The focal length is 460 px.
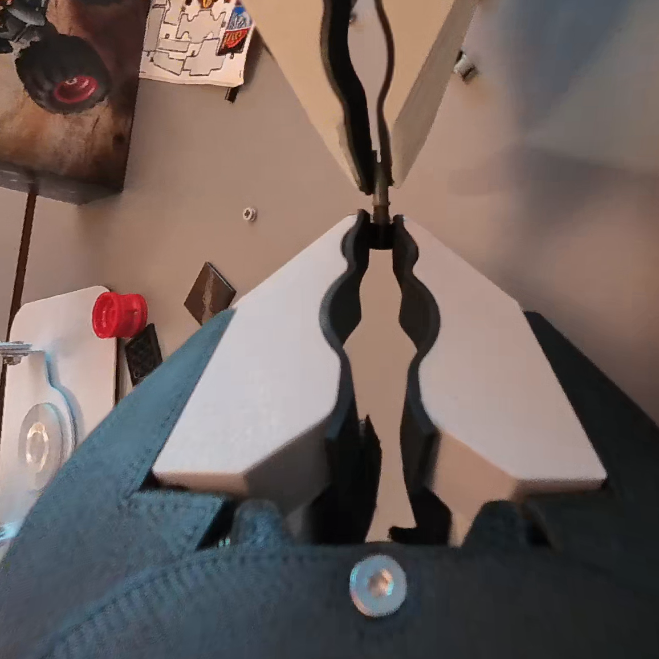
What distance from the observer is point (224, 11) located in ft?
0.931

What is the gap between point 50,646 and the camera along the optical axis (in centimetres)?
5.3

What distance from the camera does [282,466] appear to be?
7.0 centimetres

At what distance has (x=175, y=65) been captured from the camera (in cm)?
31.8

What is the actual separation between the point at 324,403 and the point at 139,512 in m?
0.028

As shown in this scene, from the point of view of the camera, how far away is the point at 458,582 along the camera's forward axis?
0.052 meters

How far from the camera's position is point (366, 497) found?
0.214 metres

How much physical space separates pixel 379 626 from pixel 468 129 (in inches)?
7.31

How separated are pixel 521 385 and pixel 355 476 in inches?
5.96

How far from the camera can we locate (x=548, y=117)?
16.3 cm

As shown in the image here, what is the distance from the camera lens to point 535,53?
16.5cm

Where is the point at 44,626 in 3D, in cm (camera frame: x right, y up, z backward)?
(-3.0, -3.1, -5.8)

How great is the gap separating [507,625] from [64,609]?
48 millimetres

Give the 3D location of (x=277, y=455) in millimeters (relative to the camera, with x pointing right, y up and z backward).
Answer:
(-7, -17, -71)

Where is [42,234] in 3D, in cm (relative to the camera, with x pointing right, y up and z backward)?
(-24.9, 8.9, -43.2)

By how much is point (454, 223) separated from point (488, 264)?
0.024 meters

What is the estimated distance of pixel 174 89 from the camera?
1.044 feet
